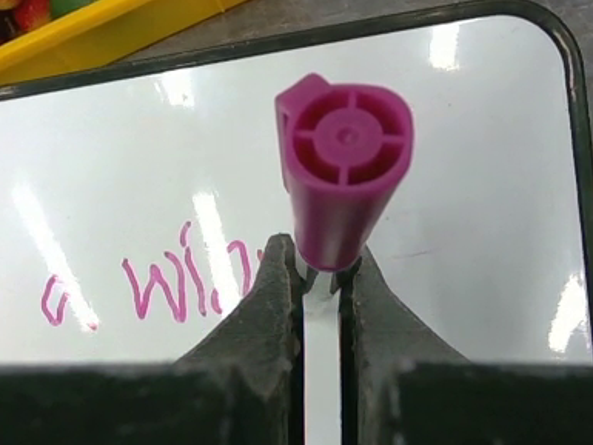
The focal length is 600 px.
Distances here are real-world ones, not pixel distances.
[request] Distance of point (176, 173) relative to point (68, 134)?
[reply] It comes to 4.4 centimetres.
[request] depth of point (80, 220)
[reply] I'd say 23.1 centimetres.
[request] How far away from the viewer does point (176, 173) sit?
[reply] The depth is 21.8 centimetres.
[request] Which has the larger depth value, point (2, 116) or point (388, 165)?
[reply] The farther one is point (2, 116).
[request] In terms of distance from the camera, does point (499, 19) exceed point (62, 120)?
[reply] Nope
